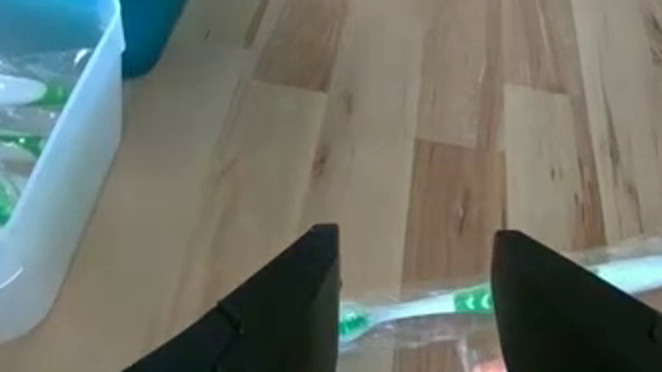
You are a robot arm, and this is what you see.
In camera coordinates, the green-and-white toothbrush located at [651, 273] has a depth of twenty-seven centimetres.
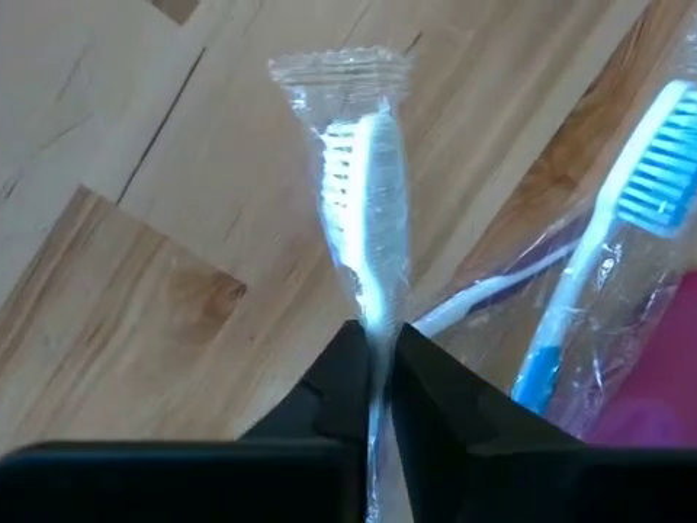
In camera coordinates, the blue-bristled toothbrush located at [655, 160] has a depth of ten centimetres.
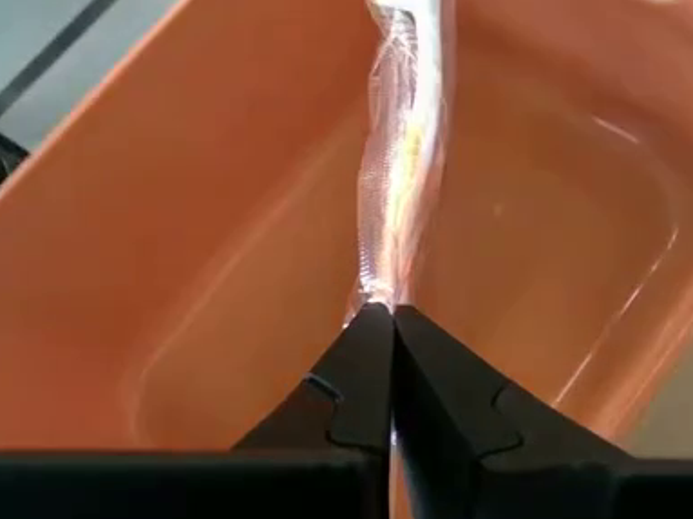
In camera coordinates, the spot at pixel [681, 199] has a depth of seventeen centimetres.
